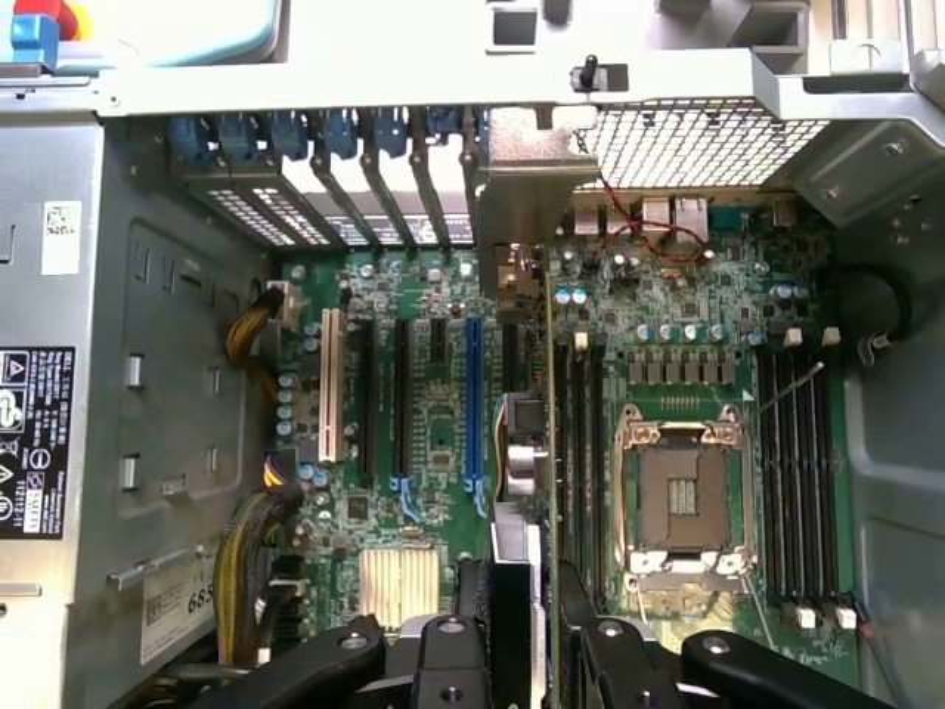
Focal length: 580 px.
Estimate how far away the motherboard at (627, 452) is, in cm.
32.5
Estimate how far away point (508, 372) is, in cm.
32.7
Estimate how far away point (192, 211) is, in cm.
26.3
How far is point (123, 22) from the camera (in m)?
0.358
